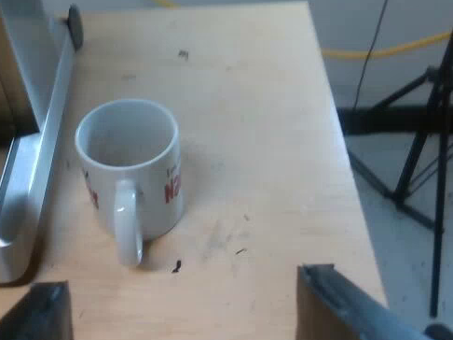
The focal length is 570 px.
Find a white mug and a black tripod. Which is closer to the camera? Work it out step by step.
White mug: pixel (133, 167), depth ~ 42.5 cm
Black tripod: pixel (418, 137), depth ~ 127.0 cm
Depths: 42.5 < 127.0
Closer: white mug
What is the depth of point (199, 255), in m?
0.481
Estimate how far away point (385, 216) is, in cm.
140.2
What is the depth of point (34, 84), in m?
0.508
